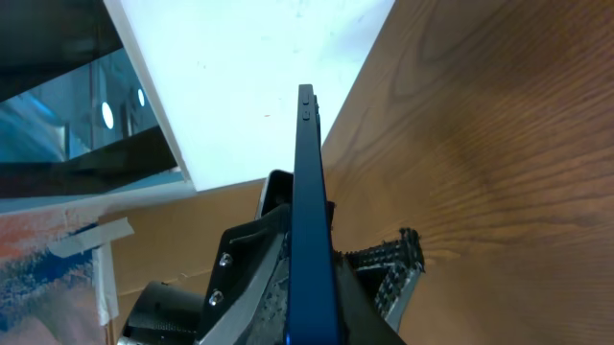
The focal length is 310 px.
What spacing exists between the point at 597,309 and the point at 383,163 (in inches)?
13.12

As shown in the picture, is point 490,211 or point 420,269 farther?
point 490,211

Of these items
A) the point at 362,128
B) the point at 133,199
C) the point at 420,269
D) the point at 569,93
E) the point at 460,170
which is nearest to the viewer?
the point at 420,269

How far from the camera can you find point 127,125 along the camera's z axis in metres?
0.620

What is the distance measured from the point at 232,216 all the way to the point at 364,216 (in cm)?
41.6

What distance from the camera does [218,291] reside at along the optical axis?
0.494 ft

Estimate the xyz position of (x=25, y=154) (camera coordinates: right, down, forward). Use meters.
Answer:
(-0.583, -0.034, 0.646)

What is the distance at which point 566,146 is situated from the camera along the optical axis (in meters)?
0.261

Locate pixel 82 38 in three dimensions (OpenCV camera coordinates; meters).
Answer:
(-0.306, -0.183, 0.427)

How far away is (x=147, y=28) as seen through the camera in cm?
39.3

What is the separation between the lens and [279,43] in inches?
17.92

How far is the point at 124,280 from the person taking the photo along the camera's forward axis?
2.646 feet

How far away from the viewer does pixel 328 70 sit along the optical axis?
0.538 metres

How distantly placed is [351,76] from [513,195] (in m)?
0.344

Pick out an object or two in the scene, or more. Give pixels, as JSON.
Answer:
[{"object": "phone", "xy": [307, 172]}]

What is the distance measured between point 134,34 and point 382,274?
417 mm

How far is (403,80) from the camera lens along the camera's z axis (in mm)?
453

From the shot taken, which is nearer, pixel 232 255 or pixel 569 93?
pixel 232 255
